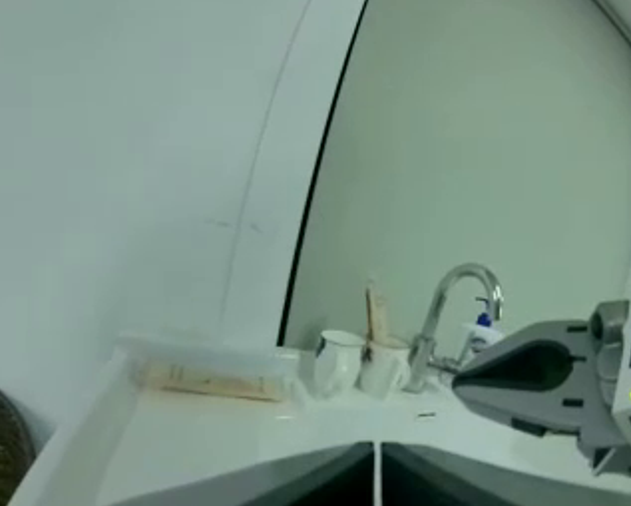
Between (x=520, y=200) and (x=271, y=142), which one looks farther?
(x=520, y=200)

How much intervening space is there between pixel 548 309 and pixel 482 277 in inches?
28.54

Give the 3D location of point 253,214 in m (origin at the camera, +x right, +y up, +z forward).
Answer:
(-0.097, 0.061, 0.482)

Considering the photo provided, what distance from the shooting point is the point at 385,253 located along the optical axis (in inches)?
27.44

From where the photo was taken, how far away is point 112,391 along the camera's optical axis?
32.8 centimetres

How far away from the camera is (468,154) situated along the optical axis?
0.733m

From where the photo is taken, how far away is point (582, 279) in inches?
34.59

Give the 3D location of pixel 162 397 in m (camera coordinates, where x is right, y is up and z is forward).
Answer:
(-0.216, -0.187, 0.372)

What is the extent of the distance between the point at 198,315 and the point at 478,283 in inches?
28.00

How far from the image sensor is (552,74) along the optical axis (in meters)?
0.794

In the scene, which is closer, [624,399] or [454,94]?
[624,399]

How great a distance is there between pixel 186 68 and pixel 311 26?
0.713 feet

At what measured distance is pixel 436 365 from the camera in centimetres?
49.3

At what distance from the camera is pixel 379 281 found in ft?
2.286

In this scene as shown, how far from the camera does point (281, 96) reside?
478 mm

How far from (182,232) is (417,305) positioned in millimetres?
554

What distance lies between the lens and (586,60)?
2.755ft

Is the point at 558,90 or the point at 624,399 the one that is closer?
the point at 624,399

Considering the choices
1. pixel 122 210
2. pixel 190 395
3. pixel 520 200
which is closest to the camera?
pixel 190 395

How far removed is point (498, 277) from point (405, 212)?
0.372 meters

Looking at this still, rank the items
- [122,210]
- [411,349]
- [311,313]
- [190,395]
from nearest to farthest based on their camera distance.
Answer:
[190,395], [122,210], [411,349], [311,313]

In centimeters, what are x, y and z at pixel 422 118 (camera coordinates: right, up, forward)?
(25.5, 34.5, 69.9)

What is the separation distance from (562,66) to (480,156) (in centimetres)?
62.0
